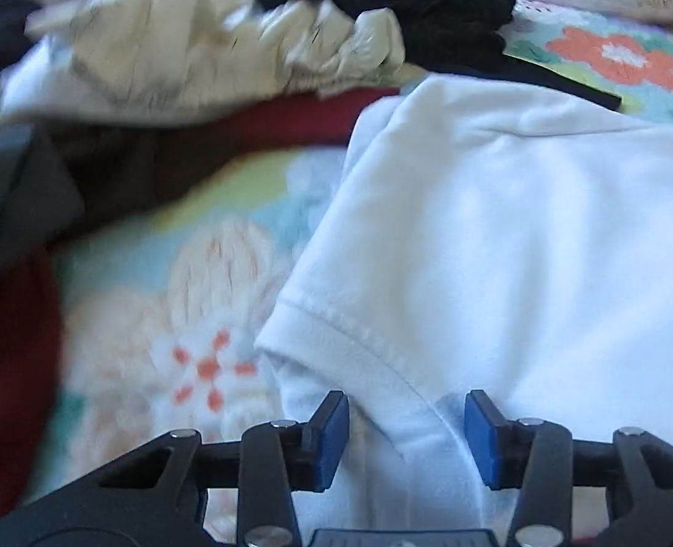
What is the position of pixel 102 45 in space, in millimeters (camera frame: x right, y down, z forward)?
(-155, -146, 244)

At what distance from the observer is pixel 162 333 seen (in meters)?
0.203

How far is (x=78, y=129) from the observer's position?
0.248 m

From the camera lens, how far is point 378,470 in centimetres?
13.5

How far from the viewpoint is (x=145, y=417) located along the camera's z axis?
0.176m

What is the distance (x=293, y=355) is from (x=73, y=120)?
8.67 inches

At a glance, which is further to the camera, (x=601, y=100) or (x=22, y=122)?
(x=601, y=100)

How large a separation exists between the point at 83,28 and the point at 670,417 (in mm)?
363

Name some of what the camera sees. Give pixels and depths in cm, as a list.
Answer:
- floral bedspread [178,299]: 21.7 cm
- white T-shirt [568,237]: 17.4 cm
- cream garment [197,51]: 27.9 cm

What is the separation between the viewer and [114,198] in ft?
0.826

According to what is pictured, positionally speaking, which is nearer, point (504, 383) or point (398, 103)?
point (504, 383)

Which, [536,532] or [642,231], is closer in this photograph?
[536,532]

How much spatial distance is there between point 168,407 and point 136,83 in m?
0.205

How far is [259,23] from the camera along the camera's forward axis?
0.321 m

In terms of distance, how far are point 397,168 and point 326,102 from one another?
0.514 feet

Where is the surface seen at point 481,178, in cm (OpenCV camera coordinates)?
(6.7, -4.5, 20.5)

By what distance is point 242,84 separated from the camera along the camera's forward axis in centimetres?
31.3

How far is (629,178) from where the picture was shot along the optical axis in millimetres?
191
